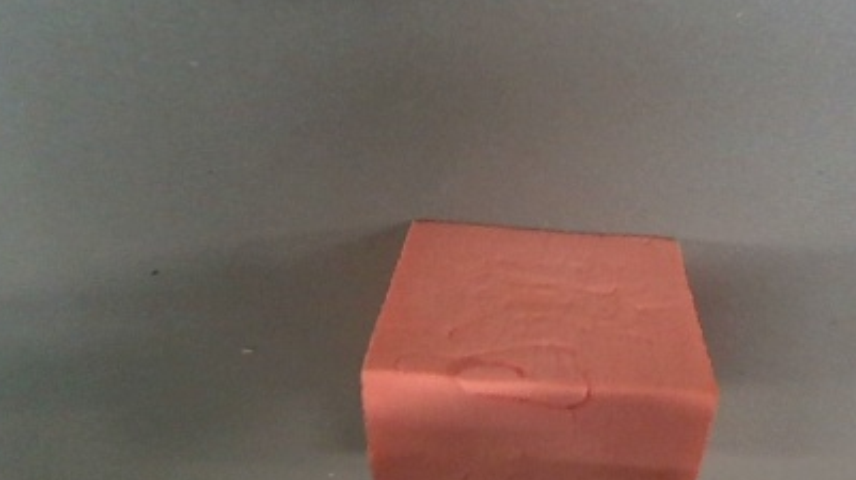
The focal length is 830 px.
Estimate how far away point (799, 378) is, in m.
0.214
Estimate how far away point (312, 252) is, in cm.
20.0
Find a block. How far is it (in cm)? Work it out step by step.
Location: (541, 397)
Edges: (363, 411), (706, 433)
Apparent span = sqrt((706 - 363)^2 + (433 - 411)^2) = 344 px
True span ≈ 6.1 cm
Distance = focal length * true span / apparent span = 830 * 6.1 / 344 = 14.7 cm
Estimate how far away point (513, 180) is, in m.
0.190
